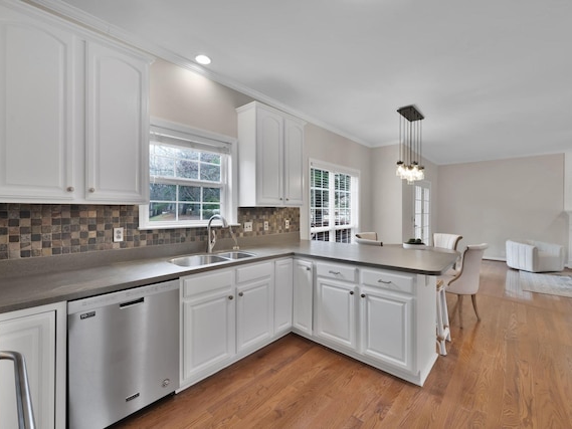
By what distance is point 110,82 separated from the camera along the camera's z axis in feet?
5.91

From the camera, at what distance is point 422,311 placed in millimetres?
2007

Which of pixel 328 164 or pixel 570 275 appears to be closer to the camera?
pixel 328 164

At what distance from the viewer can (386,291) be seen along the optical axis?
2.07 m

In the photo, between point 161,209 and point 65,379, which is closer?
point 65,379

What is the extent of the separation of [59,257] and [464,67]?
365 cm

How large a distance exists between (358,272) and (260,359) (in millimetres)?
1106

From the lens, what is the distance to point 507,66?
8.46 feet

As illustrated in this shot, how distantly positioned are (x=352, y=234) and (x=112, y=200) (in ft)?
13.1

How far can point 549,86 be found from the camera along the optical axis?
2981 millimetres

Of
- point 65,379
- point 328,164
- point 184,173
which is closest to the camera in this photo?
point 65,379

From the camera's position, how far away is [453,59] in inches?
96.8

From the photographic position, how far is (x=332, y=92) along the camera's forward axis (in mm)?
3173

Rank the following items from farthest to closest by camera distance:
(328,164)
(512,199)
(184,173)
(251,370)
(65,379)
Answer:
1. (512,199)
2. (328,164)
3. (184,173)
4. (251,370)
5. (65,379)

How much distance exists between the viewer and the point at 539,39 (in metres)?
2.15

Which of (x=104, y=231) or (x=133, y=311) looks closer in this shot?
(x=133, y=311)

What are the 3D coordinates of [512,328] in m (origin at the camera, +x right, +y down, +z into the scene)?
(2.43, 1.22, 2.99)

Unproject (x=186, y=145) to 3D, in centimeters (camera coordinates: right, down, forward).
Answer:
(-91, -64, 256)

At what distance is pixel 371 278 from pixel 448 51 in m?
2.00

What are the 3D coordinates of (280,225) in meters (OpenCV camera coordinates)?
(-0.06, 0.14, 3.50)

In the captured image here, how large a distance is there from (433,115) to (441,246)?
203 centimetres

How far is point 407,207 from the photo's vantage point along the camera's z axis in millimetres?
5326

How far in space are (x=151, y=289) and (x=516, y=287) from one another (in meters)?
5.45
